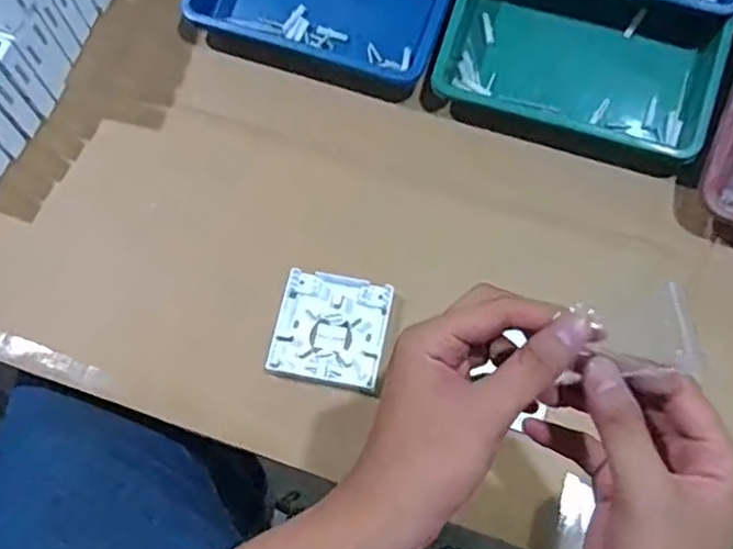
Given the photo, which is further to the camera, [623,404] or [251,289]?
[251,289]

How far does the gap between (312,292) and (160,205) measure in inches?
6.33

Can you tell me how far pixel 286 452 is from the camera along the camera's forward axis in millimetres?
532

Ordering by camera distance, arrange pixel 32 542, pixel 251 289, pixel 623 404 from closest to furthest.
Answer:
pixel 623 404 < pixel 32 542 < pixel 251 289

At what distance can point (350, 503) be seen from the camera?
0.32m

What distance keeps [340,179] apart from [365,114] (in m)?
0.06

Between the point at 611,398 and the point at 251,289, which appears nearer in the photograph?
the point at 611,398

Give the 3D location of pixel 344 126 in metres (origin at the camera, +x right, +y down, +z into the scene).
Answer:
(-0.020, -0.135, 0.627)

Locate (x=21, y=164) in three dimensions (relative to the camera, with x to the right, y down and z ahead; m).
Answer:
(-0.312, -0.100, 0.626)

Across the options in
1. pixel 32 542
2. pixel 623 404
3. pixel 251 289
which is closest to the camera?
pixel 623 404

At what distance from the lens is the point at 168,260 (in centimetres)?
58.9

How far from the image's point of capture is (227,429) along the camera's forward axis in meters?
0.55

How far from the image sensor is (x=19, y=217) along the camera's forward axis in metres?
0.60

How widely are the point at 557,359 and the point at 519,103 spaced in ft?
1.22

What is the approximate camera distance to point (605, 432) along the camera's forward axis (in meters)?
0.32

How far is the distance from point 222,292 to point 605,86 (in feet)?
1.28

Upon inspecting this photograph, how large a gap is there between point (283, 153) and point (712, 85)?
379mm

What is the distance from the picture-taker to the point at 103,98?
649 millimetres

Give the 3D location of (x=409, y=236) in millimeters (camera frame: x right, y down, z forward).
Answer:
(40, -35, 631)

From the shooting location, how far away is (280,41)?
25.75 inches

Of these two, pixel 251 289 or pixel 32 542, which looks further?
pixel 251 289

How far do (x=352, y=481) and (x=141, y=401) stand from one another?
0.29 metres

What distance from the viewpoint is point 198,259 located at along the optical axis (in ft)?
1.93
